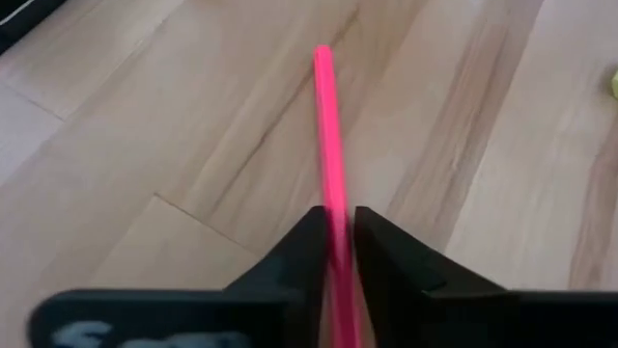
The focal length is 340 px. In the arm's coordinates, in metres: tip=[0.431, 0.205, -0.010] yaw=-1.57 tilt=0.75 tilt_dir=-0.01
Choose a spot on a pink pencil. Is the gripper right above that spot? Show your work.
Pink pencil: pixel (344, 312)
Spot straight below the gripper: (339, 219)
Error right in the image ~ 0.000 m
Error up in the image ~ -0.027 m
Image right, in the arm's axes = (cos(yaw), sin(yaw)) = (cos(-1.57), sin(-1.57)) = (0.001, -1.000)
Image up, in the arm's axes = (-sin(yaw), cos(yaw)) = (1.000, 0.001)
Move = error right * image right + error up * image up = 0.000 * (0.001, -1.000) + (-0.027) * (1.000, 0.001) = (-0.027, 0.000) m
New position = tip + move = (0.431, 0.205) + (-0.027, 0.000) = (0.404, 0.205) m
Distance to move = sqrt((-0.027)**2 + 0.000**2) = 0.027 m
Lined up (within 0.02 m)? 0.027 >= 0.02, so no
